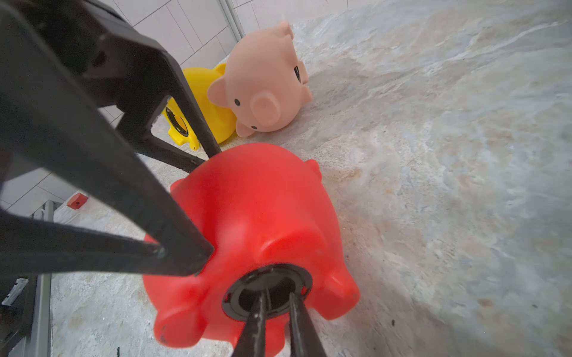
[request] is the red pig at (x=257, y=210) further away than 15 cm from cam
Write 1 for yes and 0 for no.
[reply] 0
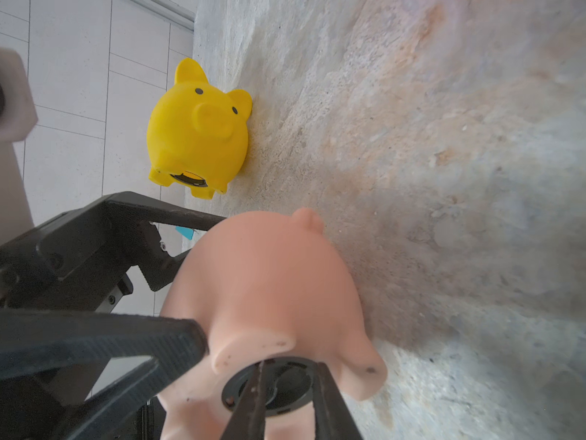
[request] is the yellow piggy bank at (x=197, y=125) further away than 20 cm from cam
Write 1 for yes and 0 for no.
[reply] 1
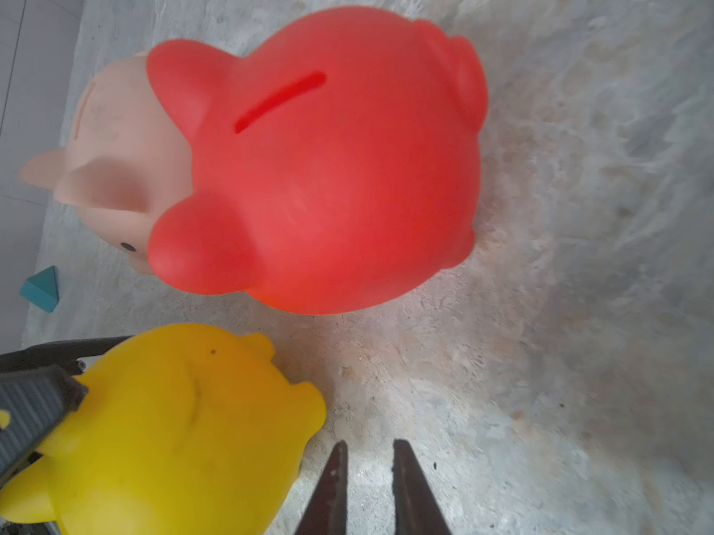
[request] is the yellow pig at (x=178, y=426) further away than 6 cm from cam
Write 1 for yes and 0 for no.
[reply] 1
